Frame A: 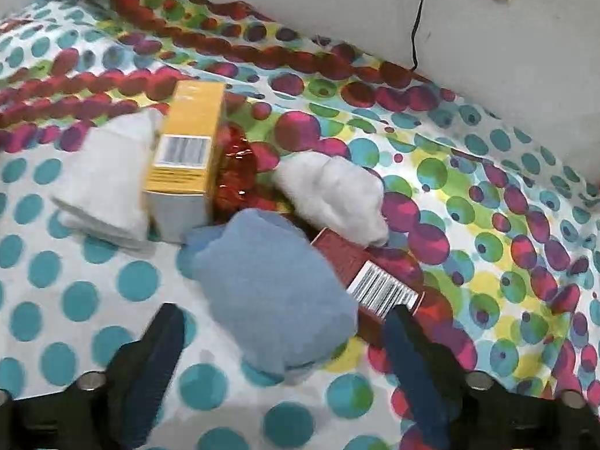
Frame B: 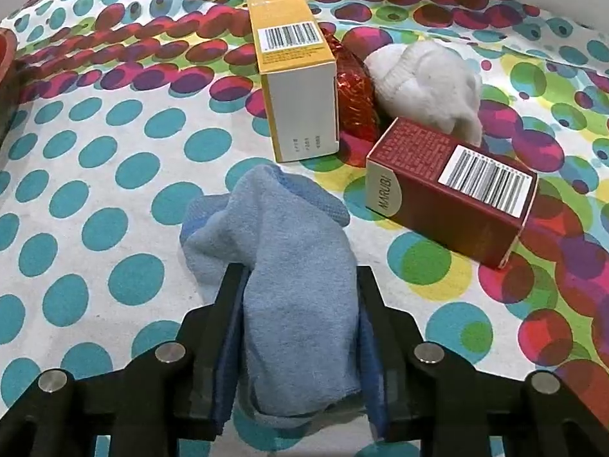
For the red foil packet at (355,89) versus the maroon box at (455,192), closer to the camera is the maroon box.
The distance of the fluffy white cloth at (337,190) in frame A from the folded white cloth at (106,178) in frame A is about 0.12 m.
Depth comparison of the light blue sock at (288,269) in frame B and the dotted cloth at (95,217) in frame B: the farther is the dotted cloth.
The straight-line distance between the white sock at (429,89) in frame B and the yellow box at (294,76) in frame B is 0.06 m.
